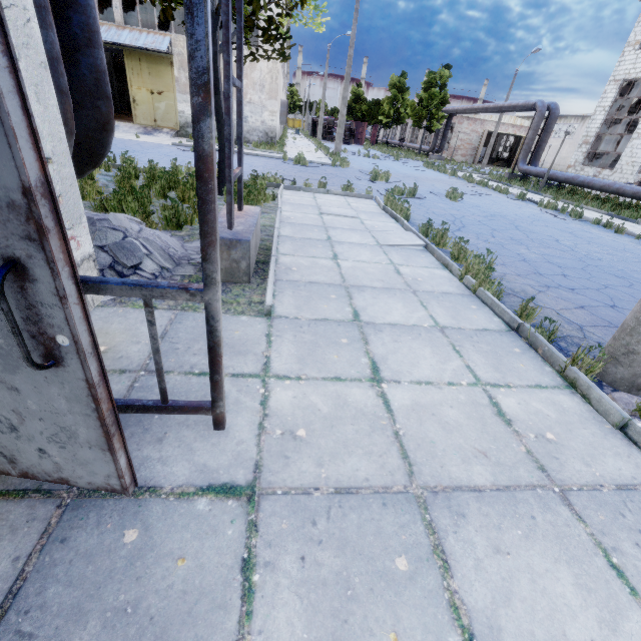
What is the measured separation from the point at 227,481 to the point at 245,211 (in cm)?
408

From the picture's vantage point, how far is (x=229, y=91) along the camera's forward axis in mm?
3359

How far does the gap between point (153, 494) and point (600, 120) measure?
107ft

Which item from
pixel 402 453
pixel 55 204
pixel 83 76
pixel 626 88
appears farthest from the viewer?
pixel 626 88

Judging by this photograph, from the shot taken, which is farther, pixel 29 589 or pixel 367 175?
pixel 367 175

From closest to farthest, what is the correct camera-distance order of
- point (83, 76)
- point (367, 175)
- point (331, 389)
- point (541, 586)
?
point (541, 586), point (331, 389), point (83, 76), point (367, 175)

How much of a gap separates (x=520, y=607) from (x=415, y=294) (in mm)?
3506

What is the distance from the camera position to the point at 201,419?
2285mm

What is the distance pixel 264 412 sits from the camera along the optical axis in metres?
2.41

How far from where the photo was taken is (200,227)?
58.7 inches

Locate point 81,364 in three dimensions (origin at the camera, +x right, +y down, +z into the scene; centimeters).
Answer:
(-92, 17, 124)

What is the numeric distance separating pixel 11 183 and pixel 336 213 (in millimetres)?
7632

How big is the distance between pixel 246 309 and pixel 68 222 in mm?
1768

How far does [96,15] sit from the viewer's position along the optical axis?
147 inches

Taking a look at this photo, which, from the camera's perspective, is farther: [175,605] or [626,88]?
[626,88]

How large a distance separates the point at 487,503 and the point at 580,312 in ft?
13.6

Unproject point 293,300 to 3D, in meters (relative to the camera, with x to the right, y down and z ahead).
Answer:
(-0.33, -0.24, 3.96)

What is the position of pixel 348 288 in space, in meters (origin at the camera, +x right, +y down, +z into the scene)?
(0.38, -0.44, 4.46)

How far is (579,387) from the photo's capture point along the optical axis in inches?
122

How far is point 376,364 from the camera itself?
3088 millimetres

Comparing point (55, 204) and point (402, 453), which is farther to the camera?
point (402, 453)

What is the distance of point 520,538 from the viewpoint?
6.09ft

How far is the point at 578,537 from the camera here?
1903 mm
